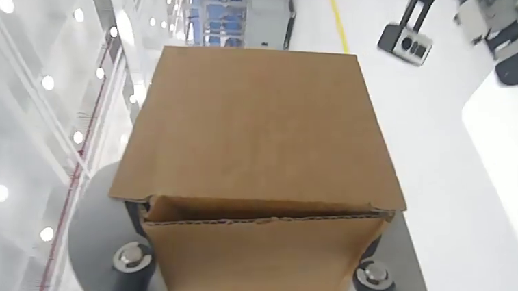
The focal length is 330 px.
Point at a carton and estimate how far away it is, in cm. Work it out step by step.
Location: (258, 141)
Edges: (114, 174), (399, 182)
Span in pixels = sqrt((399 - 114)^2 + (182 - 174)^2) = 285 px
Physical span ≈ 8.5 cm
Distance from the camera = focal length * physical span / span in pixels = 330 * 8.5 / 285 = 9.8 cm
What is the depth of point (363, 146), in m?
0.11
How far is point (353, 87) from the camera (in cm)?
12.4
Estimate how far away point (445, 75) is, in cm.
175.8
